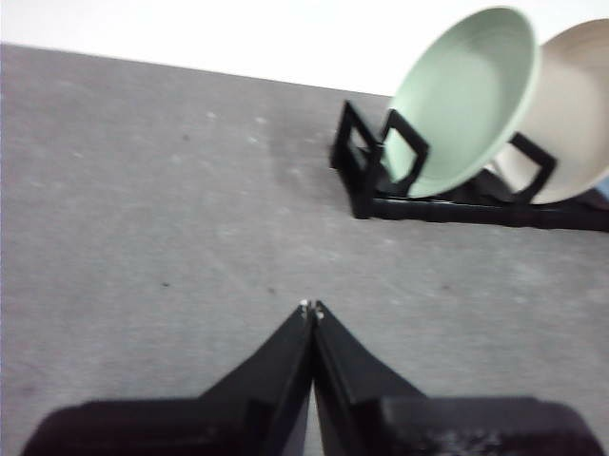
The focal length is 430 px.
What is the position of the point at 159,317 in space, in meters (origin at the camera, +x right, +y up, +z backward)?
(-0.096, -0.056, -0.273)

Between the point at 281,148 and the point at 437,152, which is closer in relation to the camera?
the point at 437,152

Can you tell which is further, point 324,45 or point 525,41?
point 324,45

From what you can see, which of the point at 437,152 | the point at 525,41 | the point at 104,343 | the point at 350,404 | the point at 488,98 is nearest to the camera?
the point at 350,404

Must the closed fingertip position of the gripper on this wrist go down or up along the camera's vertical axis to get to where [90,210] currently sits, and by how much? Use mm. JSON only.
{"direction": "up", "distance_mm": 41}

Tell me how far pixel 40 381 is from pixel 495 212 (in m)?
0.419

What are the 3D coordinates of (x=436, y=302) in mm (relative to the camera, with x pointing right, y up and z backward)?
(98, -58, -340)

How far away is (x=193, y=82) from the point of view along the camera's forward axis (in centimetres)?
65.0

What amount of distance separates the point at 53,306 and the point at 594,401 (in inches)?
13.88

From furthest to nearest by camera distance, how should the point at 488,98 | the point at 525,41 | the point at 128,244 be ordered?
the point at 488,98, the point at 525,41, the point at 128,244

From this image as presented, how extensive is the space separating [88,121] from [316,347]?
46.4cm

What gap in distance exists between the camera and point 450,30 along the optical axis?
466mm

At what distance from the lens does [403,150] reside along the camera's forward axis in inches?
19.23

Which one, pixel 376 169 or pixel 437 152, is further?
pixel 437 152

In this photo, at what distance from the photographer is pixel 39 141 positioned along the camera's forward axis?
0.419 m

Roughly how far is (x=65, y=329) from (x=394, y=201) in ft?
0.972

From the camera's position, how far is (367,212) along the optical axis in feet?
1.382

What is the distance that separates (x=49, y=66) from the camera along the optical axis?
1.912 feet

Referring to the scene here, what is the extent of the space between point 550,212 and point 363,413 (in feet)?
1.574

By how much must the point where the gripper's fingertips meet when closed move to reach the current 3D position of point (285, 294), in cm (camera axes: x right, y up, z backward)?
(-1.8, -2.1, -18.0)

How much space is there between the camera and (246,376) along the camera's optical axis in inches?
3.41

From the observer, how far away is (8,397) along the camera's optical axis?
21.4cm

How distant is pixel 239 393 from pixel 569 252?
0.460 m

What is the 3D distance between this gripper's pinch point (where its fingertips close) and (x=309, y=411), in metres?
0.133

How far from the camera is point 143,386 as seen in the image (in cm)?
23.4

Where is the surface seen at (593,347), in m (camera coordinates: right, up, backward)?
(0.217, -0.091, -0.333)

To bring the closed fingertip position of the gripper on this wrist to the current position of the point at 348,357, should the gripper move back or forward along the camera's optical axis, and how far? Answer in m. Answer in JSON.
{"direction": "back", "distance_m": 0.039}
